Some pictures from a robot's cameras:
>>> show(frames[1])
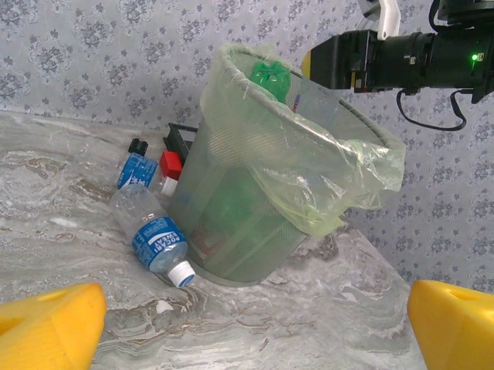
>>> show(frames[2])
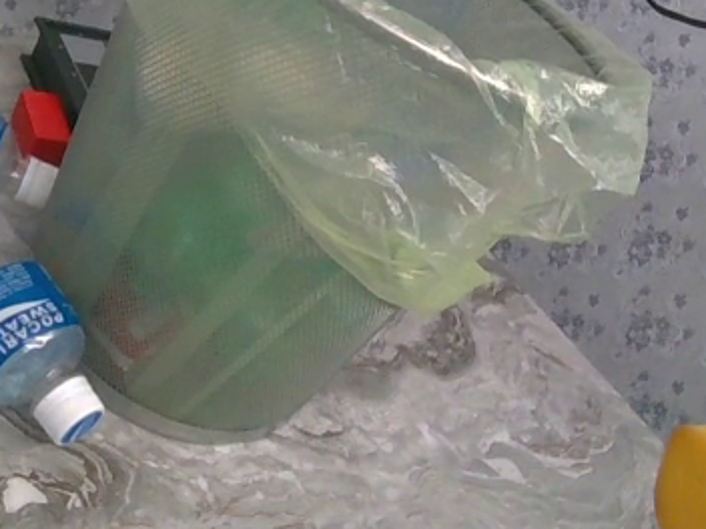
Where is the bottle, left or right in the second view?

left

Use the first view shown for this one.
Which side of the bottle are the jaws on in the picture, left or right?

right

